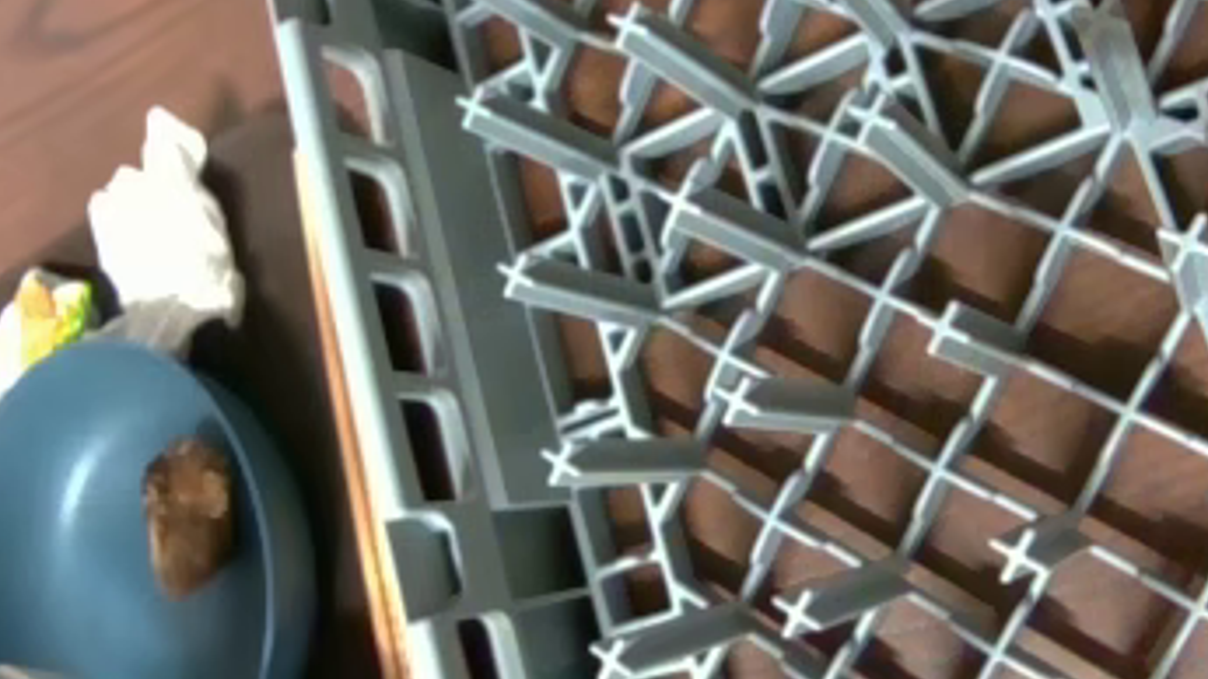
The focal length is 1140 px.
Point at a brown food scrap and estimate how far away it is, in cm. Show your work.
Position in the image: (190, 477)
Edge pixels: (189, 439), (189, 593)
Span in pixels = 593 − 439 = 154 px
Real span ≈ 6.4 cm
Distance from the camera = focal length × real span ÷ span in pixels = 1140 × 6.4 ÷ 154 = 47.4 cm
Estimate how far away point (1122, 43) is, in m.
0.266
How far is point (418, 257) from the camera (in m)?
0.363
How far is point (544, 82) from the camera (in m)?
0.404
